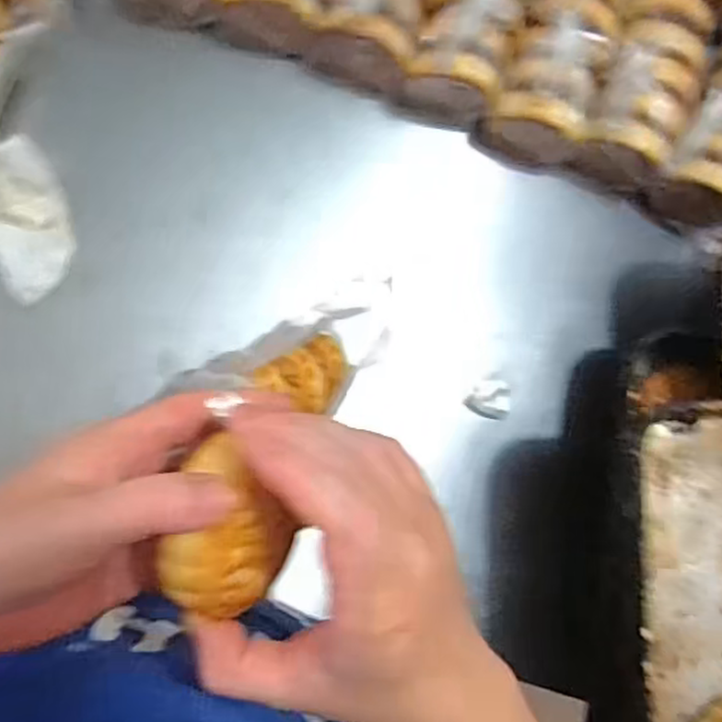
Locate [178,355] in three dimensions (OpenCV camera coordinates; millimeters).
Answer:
(-149, -4, 591)

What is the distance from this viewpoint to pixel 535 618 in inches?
24.54

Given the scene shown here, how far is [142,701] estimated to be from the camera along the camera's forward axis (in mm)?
338

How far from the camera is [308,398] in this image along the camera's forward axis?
0.527 metres

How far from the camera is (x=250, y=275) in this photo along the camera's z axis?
0.610 meters

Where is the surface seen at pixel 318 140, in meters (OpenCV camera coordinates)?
(-0.036, -0.185, 0.614)

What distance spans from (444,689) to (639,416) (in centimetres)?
33.6

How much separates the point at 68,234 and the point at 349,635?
428 millimetres

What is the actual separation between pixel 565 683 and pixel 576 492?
157 mm

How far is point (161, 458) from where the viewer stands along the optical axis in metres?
0.300

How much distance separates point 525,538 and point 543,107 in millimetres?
356

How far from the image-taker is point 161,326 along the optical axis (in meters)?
0.593

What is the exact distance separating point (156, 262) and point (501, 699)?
0.425m

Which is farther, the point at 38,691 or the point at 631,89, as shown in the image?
the point at 631,89

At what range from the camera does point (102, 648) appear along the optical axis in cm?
35.5

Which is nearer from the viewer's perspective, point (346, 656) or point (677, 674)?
point (346, 656)

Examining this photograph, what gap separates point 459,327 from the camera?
668 mm

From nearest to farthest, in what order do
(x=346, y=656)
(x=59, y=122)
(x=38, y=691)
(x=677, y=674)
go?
(x=346, y=656)
(x=38, y=691)
(x=677, y=674)
(x=59, y=122)

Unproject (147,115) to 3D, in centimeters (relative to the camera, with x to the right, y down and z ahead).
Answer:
(-17.2, -19.7, 58.5)

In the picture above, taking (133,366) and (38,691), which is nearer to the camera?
(38,691)

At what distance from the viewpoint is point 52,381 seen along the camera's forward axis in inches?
22.77

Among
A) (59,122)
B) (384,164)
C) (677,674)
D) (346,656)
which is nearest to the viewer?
(346,656)

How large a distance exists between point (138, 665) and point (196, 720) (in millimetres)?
39
